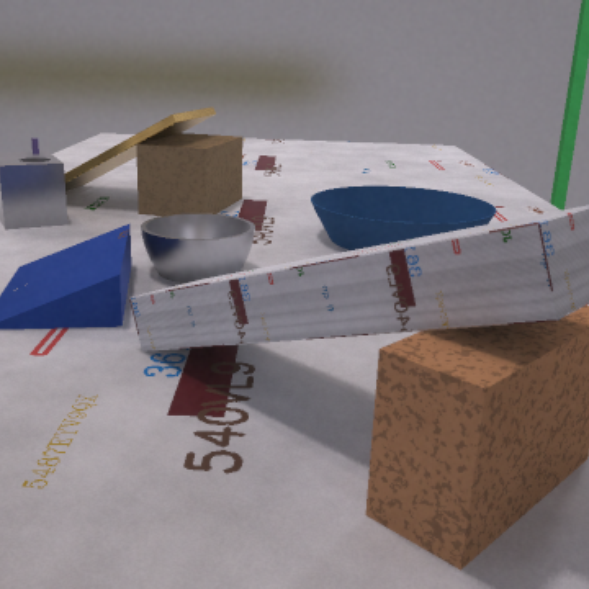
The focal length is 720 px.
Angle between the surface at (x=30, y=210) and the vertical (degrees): 0 deg
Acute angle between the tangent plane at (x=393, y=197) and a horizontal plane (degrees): 62 deg
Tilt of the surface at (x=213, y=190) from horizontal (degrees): 90 deg
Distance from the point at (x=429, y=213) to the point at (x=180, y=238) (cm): 21.8 cm
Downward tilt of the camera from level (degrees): 19 deg
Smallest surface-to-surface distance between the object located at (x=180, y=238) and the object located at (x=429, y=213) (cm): 6.6 cm
